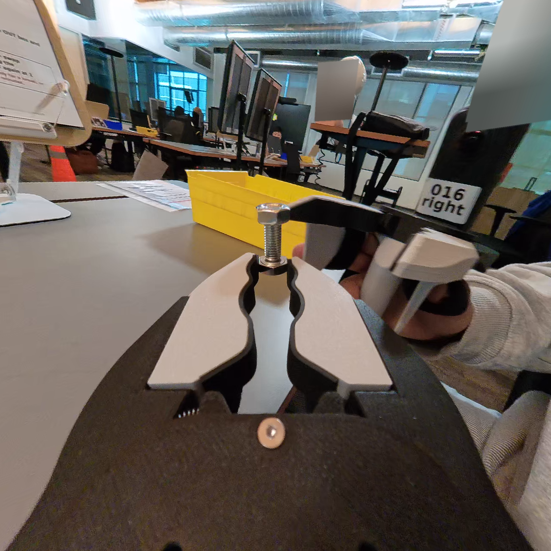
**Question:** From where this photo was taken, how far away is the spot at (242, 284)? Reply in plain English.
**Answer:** That's 102 mm.

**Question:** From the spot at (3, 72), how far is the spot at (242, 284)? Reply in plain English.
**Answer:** 489 mm

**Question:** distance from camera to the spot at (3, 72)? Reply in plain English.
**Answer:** It's about 308 mm away.

